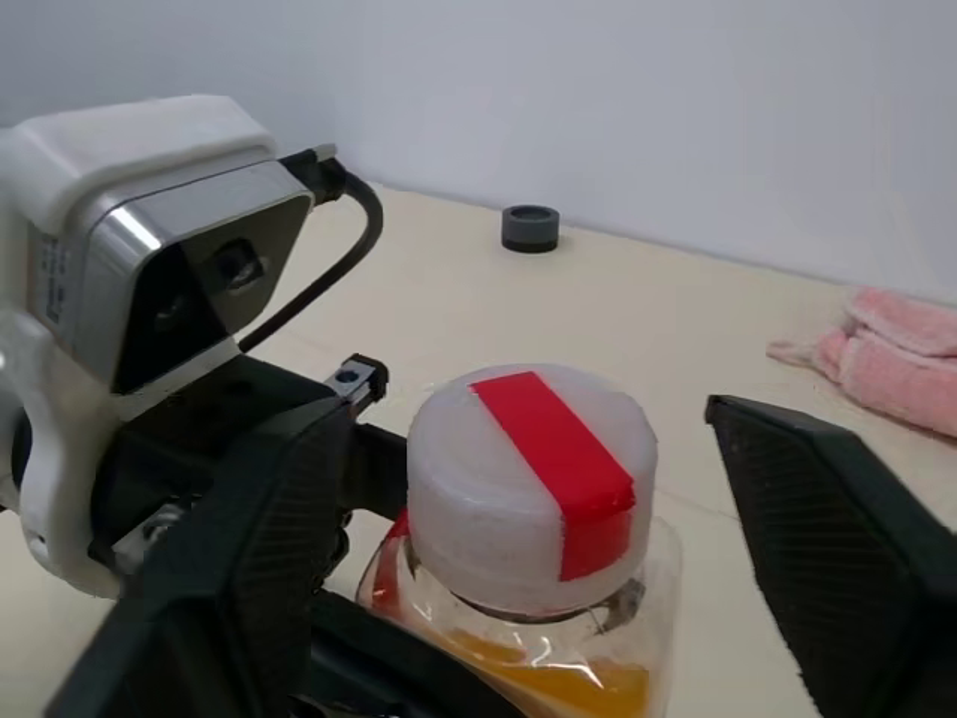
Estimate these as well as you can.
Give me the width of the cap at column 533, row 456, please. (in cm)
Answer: From the image, the width of the cap at column 533, row 456 is estimated at 3.8 centimeters.
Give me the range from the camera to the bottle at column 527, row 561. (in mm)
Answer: The bottle at column 527, row 561 appears at a camera distance of 85 millimeters.
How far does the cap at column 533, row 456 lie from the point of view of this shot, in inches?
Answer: The cap at column 533, row 456 lies at roughly 3.5 inches from the camera.
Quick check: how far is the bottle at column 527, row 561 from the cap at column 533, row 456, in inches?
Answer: The distance from the bottle at column 527, row 561 to the cap at column 533, row 456 is 0.6 inches.
